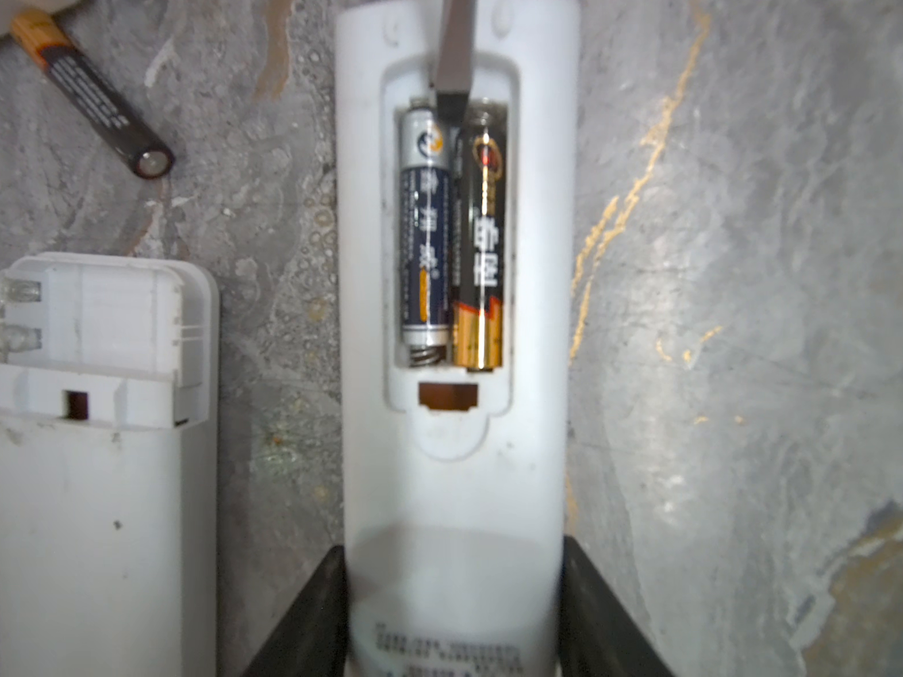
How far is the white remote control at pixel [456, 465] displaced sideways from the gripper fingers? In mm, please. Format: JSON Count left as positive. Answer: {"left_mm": -2}
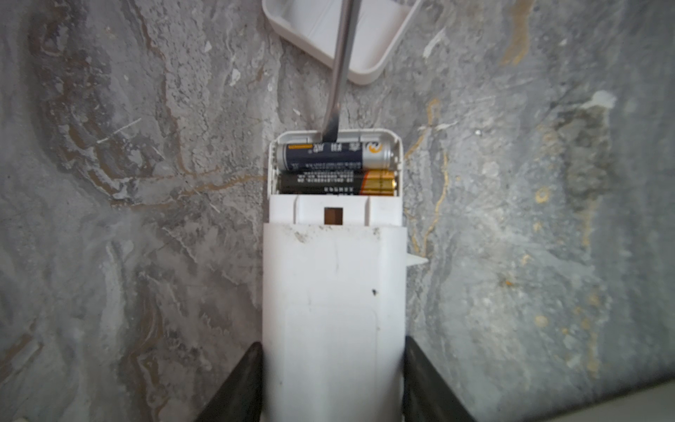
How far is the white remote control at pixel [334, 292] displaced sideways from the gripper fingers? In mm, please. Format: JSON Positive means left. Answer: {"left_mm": -2}
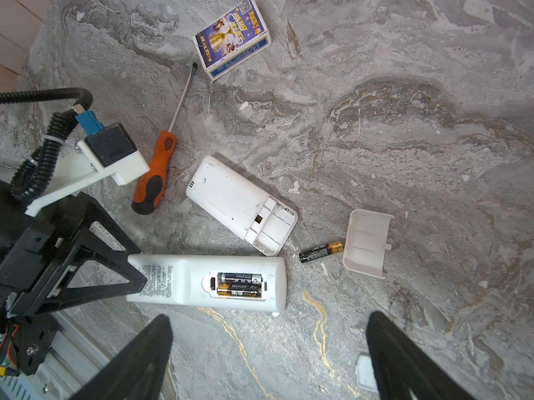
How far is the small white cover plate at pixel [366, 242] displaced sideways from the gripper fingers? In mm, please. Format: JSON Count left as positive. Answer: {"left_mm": -97}
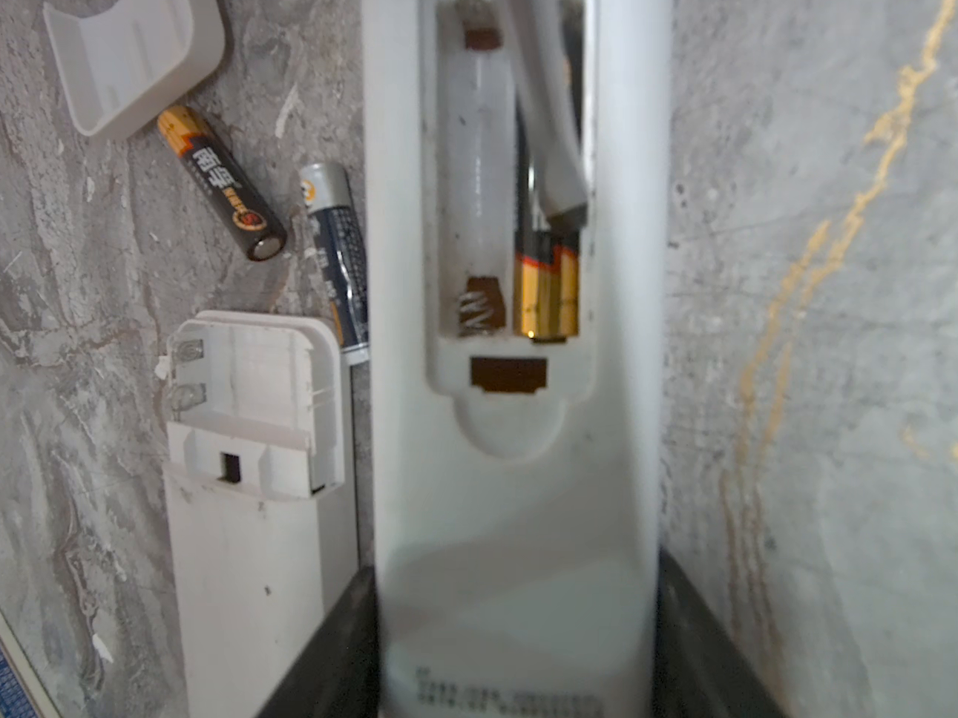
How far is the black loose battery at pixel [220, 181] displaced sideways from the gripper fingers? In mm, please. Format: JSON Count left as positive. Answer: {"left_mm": 69}
